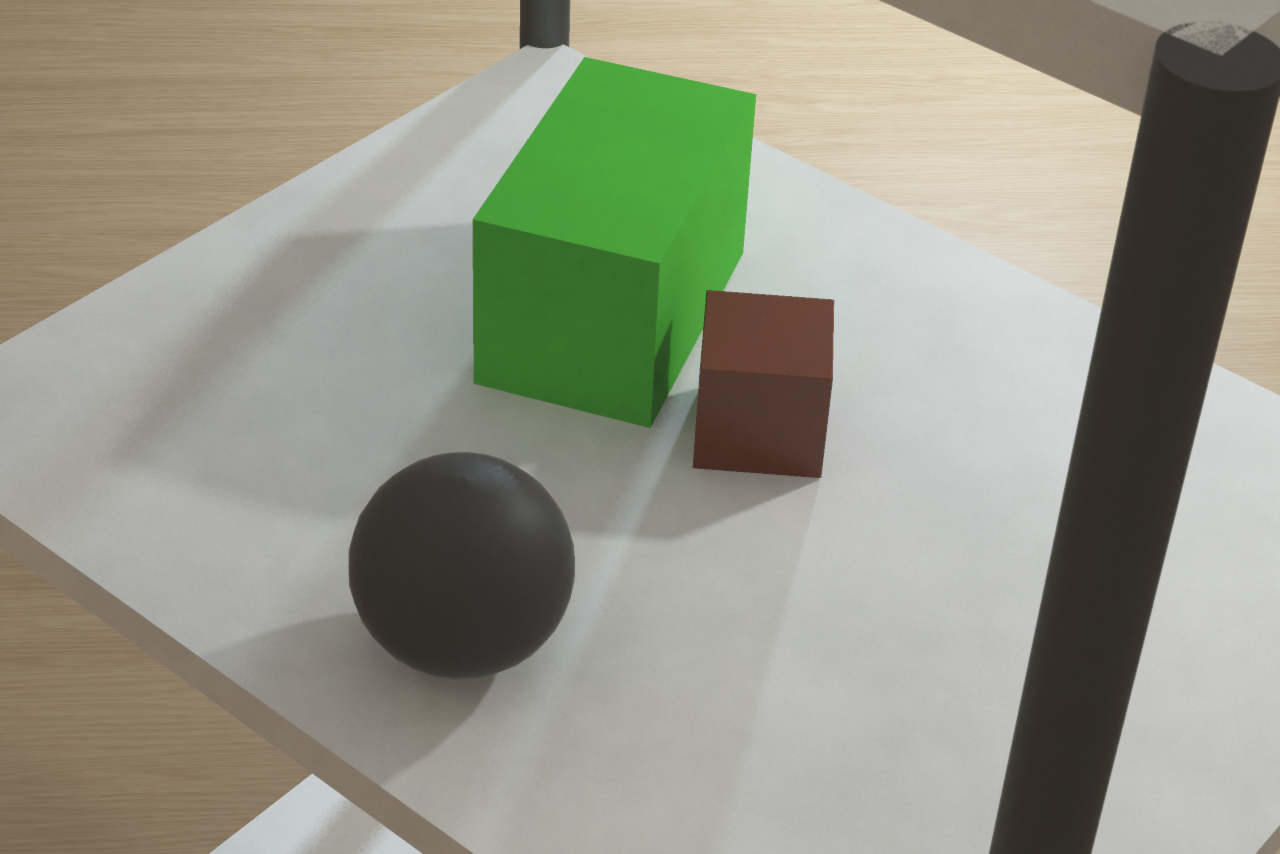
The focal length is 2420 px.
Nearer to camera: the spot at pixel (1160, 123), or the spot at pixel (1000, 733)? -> the spot at pixel (1160, 123)
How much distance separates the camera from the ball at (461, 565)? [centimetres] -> approx. 57.7 cm
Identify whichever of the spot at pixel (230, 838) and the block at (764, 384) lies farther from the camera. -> the spot at pixel (230, 838)
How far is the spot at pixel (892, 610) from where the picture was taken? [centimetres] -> approx. 64.0 cm
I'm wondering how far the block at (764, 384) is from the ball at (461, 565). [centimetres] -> approx. 12.0 cm
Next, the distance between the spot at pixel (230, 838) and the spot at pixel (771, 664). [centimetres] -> approx. 37.3 cm
